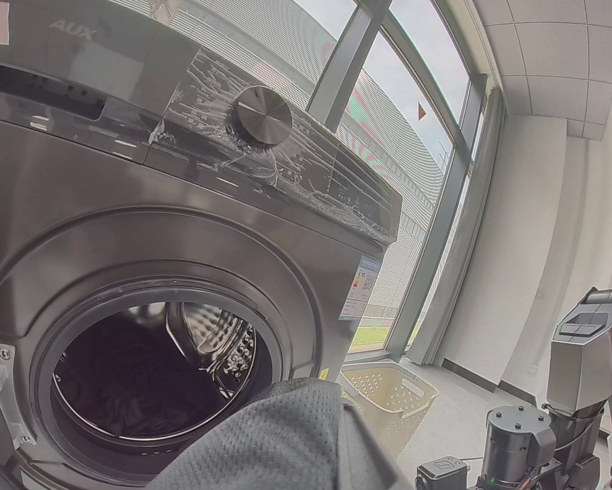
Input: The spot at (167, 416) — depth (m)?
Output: The spot at (167, 416) sits about 0.357 m away.
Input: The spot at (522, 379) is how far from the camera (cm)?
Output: It's 156.0 cm away.
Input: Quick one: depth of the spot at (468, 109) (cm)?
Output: About 181.9 cm.
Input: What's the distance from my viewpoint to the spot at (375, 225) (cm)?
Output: The spot at (375, 225) sits about 36.8 cm away.
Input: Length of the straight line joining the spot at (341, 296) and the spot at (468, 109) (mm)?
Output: Somewhere around 2424 mm.
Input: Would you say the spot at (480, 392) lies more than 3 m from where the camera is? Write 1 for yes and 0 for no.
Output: 0
